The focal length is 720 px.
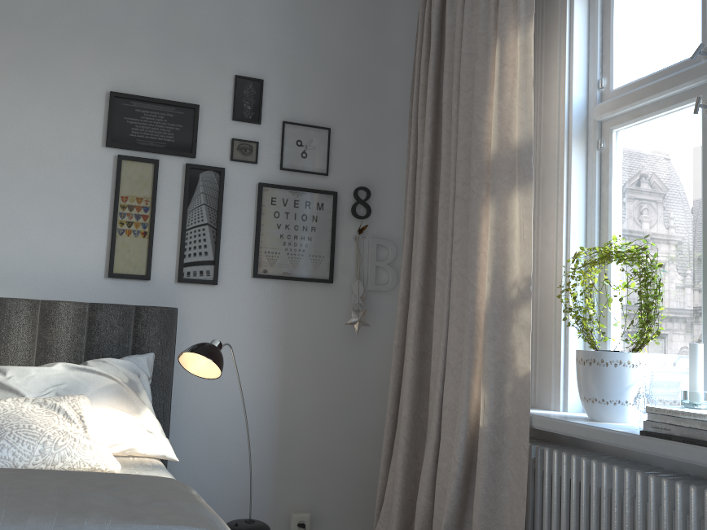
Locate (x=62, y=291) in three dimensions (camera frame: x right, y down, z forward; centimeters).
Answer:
(-115, 10, 281)

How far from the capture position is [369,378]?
10.7 feet

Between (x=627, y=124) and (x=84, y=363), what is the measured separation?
81.4 inches

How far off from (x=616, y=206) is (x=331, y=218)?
1260mm

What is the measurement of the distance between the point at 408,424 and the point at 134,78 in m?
1.79

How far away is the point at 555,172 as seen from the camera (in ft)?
8.35

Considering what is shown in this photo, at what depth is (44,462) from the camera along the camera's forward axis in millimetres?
2002

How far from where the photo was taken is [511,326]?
7.85 ft

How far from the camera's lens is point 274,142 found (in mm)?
3184

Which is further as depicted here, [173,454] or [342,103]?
[342,103]

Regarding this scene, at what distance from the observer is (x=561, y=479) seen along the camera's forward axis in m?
2.21

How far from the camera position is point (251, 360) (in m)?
3.07

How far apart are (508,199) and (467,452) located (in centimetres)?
86

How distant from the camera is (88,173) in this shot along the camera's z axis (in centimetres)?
288

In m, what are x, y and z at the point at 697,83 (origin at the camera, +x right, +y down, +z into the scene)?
(1.00, -0.53, 2.14)

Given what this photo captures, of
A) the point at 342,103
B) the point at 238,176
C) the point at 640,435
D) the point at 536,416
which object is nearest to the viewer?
the point at 640,435

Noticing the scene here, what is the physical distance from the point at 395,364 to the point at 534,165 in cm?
97

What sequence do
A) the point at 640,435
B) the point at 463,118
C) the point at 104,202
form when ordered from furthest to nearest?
the point at 104,202 > the point at 463,118 > the point at 640,435

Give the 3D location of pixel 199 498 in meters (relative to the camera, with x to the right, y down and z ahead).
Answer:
(-0.42, 0.64, 1.98)

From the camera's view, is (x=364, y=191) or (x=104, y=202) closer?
(x=104, y=202)

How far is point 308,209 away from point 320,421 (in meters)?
0.94

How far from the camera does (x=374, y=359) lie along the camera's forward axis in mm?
3285

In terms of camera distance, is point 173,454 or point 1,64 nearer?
point 173,454
